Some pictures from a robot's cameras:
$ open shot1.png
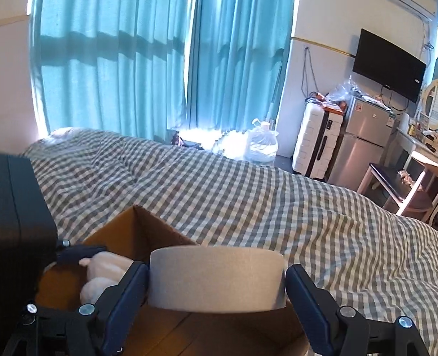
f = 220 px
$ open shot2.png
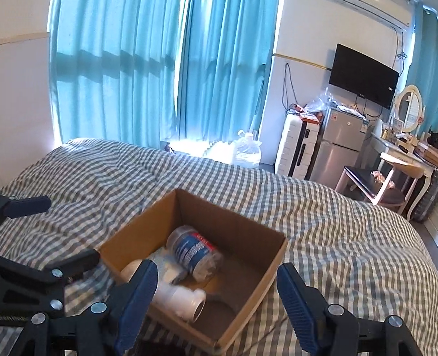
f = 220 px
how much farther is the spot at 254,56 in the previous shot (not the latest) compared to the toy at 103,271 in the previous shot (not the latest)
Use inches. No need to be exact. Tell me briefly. Looks like 67 in.
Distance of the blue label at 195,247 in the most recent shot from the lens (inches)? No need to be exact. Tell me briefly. It's 14 in away.
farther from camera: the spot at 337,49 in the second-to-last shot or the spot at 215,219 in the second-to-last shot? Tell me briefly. That's the spot at 337,49 in the second-to-last shot.
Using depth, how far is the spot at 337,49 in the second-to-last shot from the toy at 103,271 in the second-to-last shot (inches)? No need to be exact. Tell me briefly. Roughly 85 in.
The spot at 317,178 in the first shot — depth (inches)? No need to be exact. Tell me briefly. Around 69 in.
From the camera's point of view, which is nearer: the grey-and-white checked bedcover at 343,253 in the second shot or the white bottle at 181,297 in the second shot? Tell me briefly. Closer: the white bottle
